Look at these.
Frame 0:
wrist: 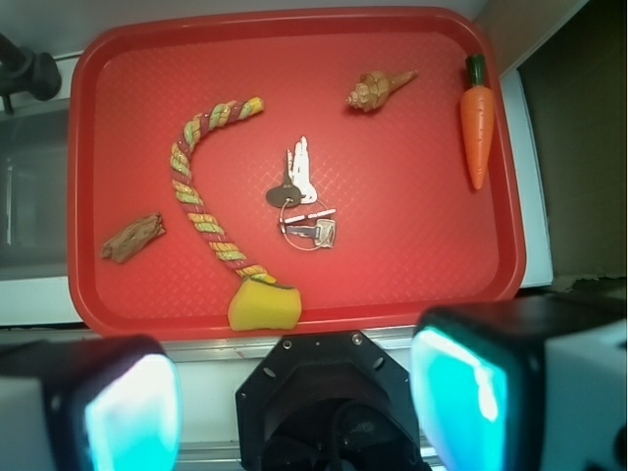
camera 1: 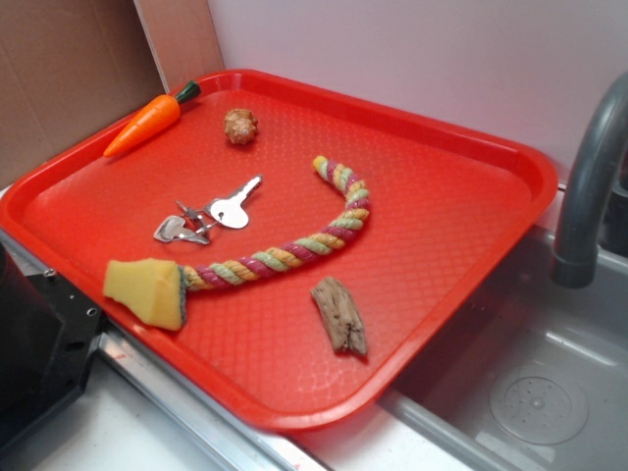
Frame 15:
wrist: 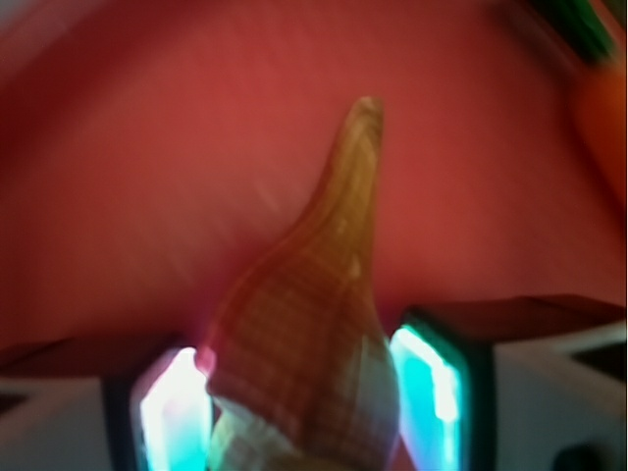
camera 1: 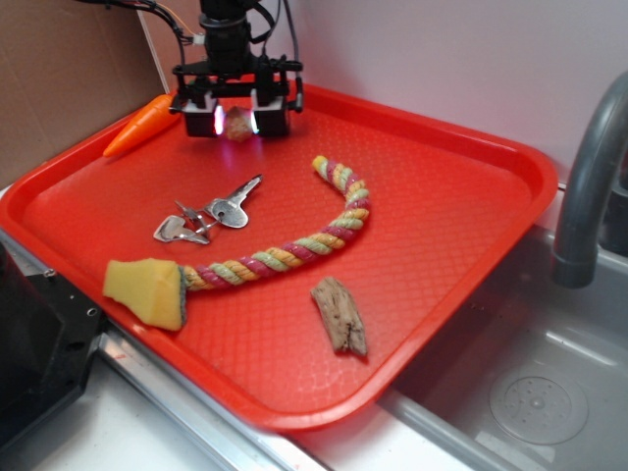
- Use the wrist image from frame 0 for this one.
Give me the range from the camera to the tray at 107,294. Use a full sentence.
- The photo places the tray at 107,294 at a depth of 288 mm.
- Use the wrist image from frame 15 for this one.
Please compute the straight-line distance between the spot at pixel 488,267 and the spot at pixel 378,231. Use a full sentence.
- In the real scene, the spot at pixel 488,267 and the spot at pixel 378,231 are separated by 27 mm, point to point.
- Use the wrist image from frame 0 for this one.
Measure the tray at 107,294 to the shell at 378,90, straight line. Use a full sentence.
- The distance separating the tray at 107,294 and the shell at 378,90 is roughly 304 mm.
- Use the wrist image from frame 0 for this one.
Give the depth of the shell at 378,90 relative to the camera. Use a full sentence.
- The range from the camera to the shell at 378,90 is 280 mm.
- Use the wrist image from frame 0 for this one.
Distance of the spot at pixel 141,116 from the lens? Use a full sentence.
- By my estimate, the spot at pixel 141,116 is 304 mm from the camera.
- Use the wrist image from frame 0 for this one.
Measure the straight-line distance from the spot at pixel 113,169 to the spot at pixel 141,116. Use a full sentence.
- In the real scene, the spot at pixel 113,169 and the spot at pixel 141,116 are separated by 57 mm, point to point.
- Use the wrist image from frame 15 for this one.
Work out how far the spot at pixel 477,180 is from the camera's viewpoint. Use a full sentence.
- The camera is separated from the spot at pixel 477,180 by 70 mm.
